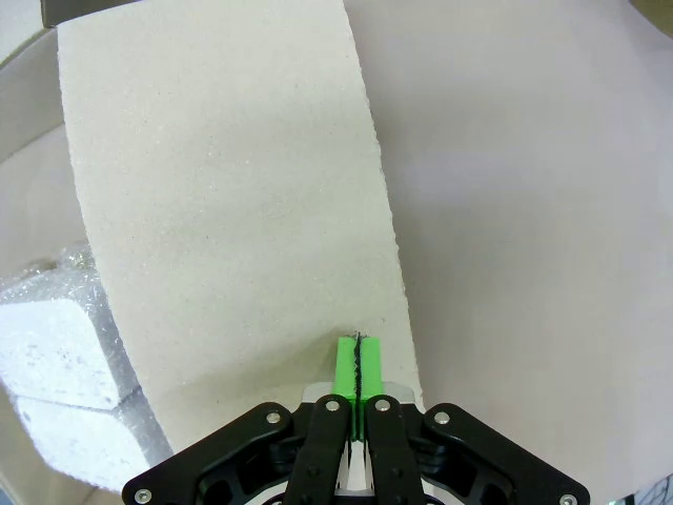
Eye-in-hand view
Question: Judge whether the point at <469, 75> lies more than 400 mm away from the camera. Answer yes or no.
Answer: no

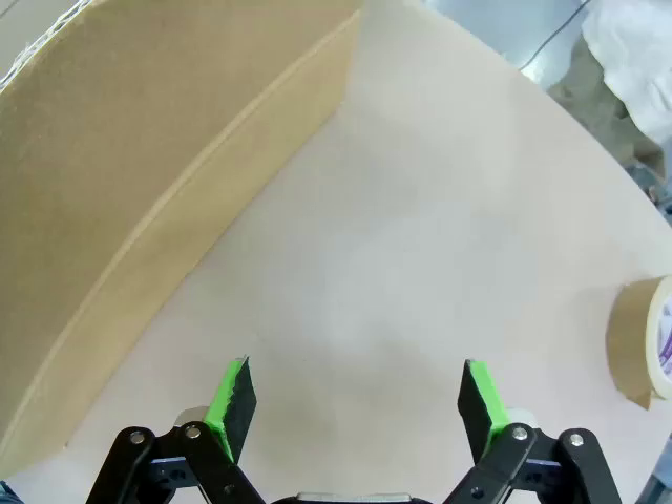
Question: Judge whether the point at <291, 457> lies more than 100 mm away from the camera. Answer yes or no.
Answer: yes

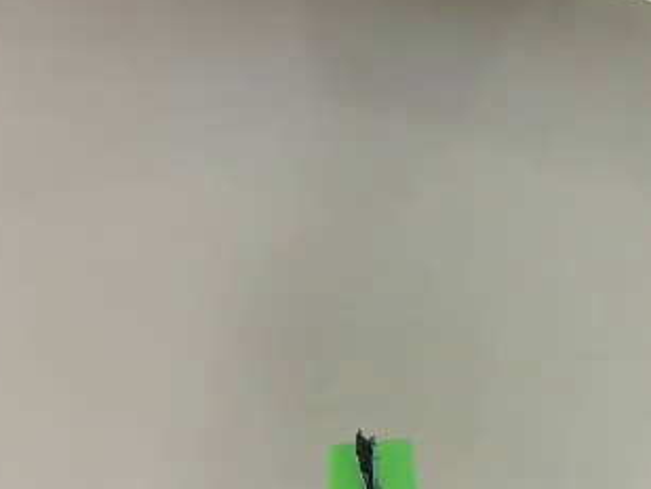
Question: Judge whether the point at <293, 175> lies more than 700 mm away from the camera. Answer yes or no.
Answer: no

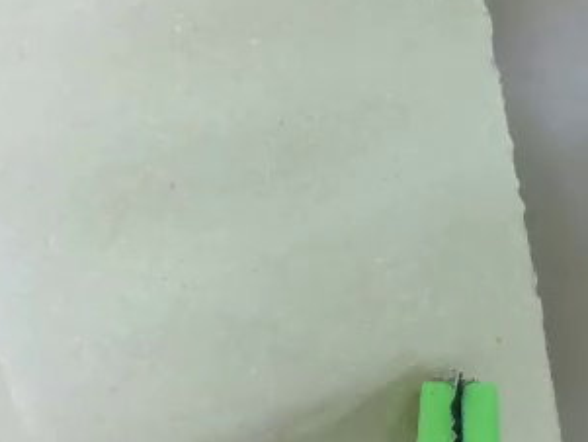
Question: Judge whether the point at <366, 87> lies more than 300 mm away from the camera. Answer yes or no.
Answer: no

